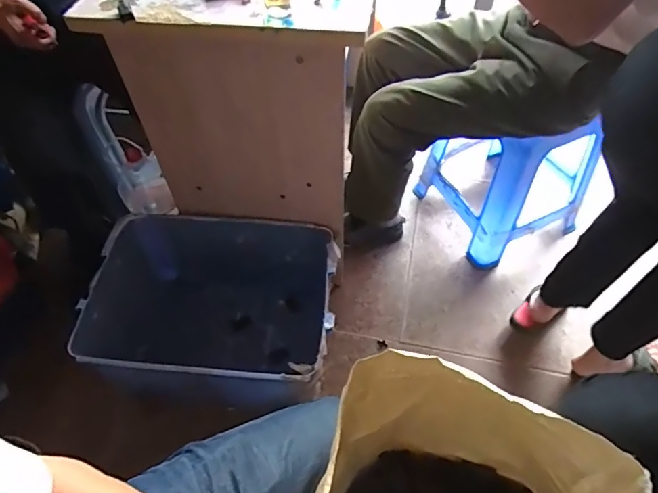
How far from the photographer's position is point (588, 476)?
455 millimetres

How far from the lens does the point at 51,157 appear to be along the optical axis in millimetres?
1290

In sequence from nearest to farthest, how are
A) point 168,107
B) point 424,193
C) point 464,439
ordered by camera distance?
point 464,439
point 168,107
point 424,193

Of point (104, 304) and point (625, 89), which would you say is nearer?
point (625, 89)

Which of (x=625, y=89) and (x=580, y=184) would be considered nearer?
(x=625, y=89)

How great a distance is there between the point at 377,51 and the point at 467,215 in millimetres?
504

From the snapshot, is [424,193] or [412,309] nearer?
[412,309]

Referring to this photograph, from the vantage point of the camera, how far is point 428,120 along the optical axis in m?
0.991

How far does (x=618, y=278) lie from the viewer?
105.9cm

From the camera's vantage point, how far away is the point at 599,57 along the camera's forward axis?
2.786 ft

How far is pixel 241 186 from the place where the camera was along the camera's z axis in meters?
1.038

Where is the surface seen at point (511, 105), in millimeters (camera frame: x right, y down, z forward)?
(366, -285, 941)

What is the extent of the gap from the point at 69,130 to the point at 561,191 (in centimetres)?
141.1

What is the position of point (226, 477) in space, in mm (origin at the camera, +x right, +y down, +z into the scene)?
(-111, 249, 503)

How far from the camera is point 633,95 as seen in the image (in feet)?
2.348

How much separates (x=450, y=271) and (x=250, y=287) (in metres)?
0.559

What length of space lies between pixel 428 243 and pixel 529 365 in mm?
417

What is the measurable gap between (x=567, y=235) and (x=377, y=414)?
1.042 m

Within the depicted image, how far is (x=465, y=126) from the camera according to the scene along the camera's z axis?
1002 millimetres

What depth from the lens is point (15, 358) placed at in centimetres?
98.1

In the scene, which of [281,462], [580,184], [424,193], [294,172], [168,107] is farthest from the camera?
[424,193]

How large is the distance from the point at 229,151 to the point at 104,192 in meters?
0.674

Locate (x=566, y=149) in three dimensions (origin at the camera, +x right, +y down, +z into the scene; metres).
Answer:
(0.692, -0.283, 1.369)
